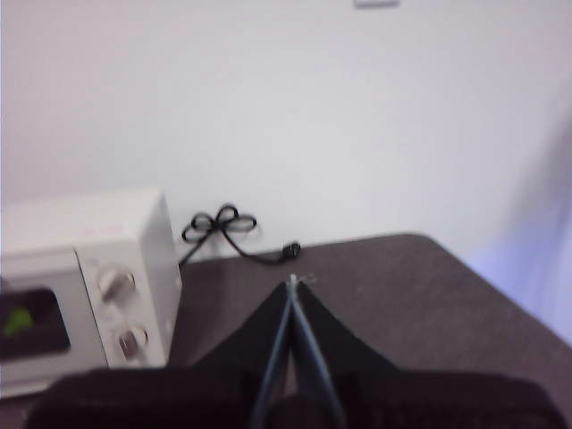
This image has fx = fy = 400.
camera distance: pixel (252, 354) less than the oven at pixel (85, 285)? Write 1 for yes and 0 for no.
1
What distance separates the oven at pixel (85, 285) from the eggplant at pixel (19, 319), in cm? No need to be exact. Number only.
8
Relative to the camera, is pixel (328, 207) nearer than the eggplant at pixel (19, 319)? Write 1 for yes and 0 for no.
0
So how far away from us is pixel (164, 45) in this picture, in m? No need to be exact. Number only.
0.72
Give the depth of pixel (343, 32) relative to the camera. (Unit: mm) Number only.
773
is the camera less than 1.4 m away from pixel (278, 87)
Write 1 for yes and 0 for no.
1
